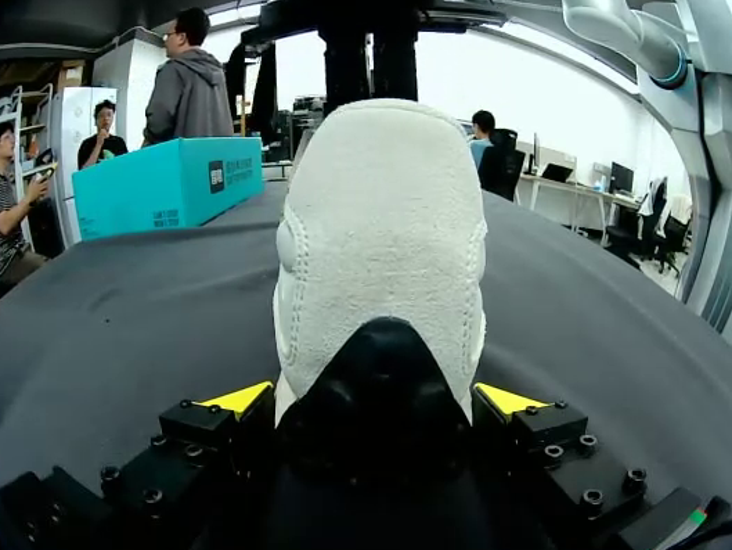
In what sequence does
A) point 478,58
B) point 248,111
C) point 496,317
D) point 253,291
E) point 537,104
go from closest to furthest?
point 496,317
point 253,291
point 248,111
point 478,58
point 537,104

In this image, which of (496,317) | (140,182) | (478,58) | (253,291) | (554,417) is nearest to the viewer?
(554,417)

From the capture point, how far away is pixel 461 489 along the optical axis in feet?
0.254

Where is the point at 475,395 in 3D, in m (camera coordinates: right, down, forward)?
(0.041, 0.046, 0.099)

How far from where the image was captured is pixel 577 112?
104.75 inches

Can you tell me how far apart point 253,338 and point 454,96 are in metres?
3.367

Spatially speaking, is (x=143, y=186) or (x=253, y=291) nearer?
(x=253, y=291)

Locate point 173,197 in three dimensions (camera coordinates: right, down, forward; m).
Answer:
(-0.279, -0.112, 0.346)

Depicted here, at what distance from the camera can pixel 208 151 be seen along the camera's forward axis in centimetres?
39.9

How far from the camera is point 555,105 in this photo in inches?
104.37

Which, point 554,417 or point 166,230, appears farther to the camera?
point 166,230

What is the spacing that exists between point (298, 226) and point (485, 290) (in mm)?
196

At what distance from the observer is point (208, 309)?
0.195 m

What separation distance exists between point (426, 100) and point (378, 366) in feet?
10.855

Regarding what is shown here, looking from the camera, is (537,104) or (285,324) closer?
(285,324)

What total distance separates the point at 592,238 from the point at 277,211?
4.241 metres

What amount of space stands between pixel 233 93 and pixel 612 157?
4787 mm

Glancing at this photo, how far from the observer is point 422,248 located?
0.262 feet

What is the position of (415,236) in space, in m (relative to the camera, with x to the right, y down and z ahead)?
(0.014, -0.011, 0.080)

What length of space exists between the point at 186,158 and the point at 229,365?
34.4 centimetres

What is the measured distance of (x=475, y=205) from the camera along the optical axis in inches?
3.25

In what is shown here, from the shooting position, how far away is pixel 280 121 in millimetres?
2138

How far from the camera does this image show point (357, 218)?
0.081 meters
